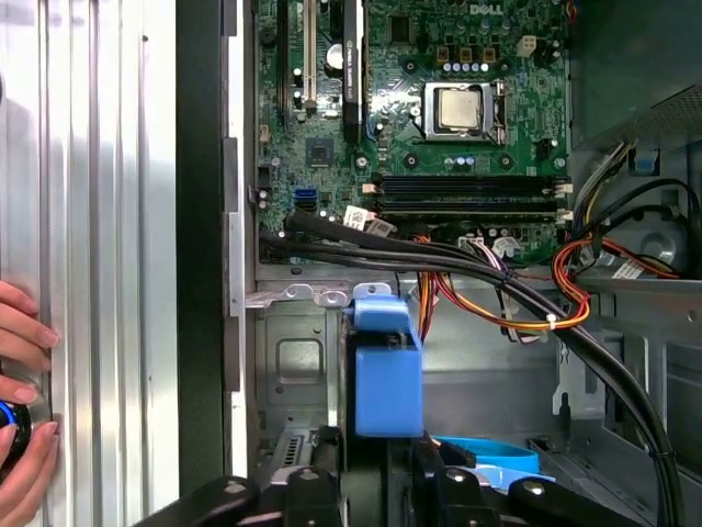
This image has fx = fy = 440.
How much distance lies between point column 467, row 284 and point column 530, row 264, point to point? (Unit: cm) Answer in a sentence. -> Point column 467, row 284 and point column 530, row 264 are 5.1 centimetres apart.
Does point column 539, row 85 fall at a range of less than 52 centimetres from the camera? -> yes
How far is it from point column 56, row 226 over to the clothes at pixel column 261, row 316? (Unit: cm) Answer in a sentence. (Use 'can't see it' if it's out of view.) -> can't see it
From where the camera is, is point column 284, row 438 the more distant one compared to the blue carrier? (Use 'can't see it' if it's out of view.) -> yes
